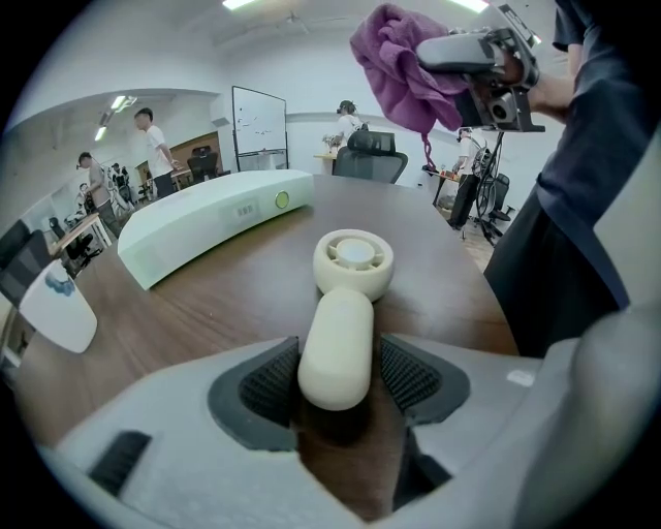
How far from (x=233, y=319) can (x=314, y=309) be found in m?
0.072

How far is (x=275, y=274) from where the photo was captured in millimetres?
162

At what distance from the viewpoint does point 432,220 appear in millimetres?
317

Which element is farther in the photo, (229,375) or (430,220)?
(430,220)

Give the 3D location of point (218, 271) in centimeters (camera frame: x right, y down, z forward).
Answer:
(-13.8, 1.2, 15.8)

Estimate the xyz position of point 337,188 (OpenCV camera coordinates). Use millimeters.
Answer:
(3, -225, 460)

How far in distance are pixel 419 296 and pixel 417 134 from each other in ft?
10.577

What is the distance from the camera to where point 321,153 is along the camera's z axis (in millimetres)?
2571

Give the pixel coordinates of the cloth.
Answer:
[399,61]

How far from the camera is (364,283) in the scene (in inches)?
4.92

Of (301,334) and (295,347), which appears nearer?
(295,347)

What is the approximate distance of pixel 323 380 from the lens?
6.3 centimetres

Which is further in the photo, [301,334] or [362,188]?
[362,188]

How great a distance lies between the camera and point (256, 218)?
0.224m

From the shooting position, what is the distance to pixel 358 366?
0.229 ft

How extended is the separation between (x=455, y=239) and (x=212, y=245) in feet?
1.348

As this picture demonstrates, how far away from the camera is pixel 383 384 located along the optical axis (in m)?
0.089

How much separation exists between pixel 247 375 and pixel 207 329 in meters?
0.099
